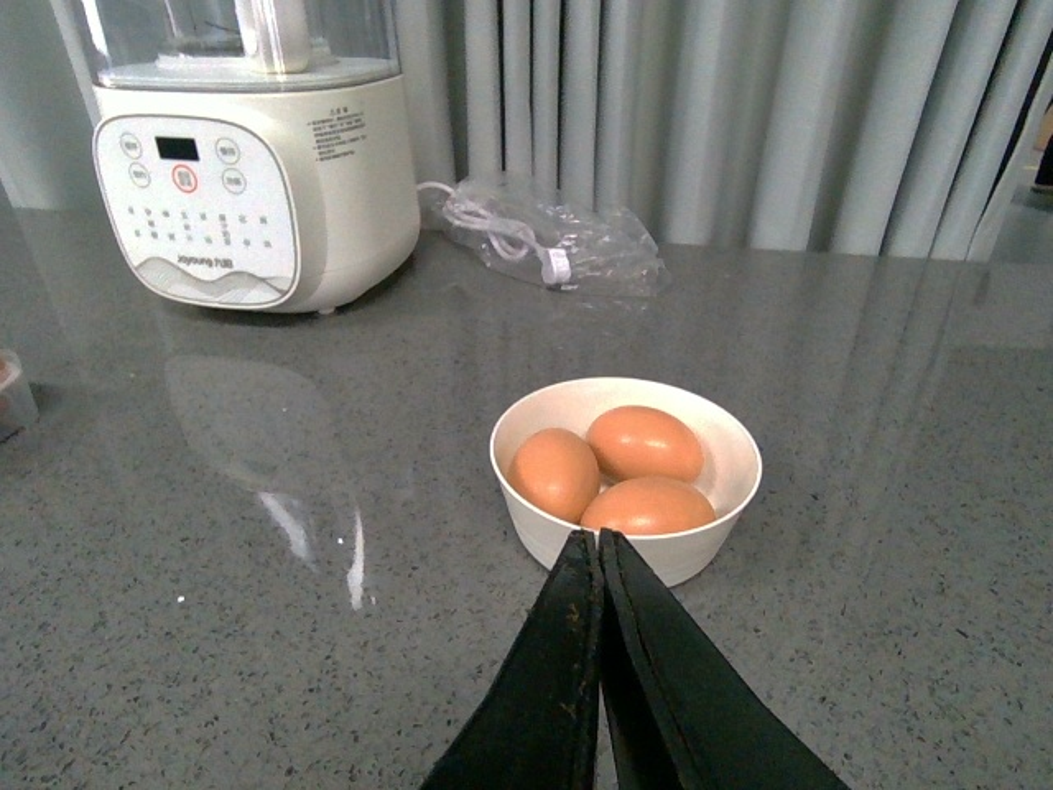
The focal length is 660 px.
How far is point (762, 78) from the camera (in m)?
0.61
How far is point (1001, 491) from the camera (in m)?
0.33
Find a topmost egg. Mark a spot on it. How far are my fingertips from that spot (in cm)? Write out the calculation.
Where the fingertips would meet: pixel (578, 550), depth ~ 10.0 cm
Topmost egg: pixel (634, 440), depth ~ 30.5 cm
Ahead = object depth - fingertip depth = 30.5 - 10.0 = 20.5 cm
Right of the fingertips ~ 4.2 cm
Down from the fingertips ~ -0.5 cm
Straight-line distance = sqrt(ahead**2 + right**2 + down**2) = sqrt(20.5**2 + 4.2**2 + (-0.5)**2) = 20.9 cm
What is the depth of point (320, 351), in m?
0.46
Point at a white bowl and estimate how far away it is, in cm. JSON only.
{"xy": [568, 404], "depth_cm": 32.7}
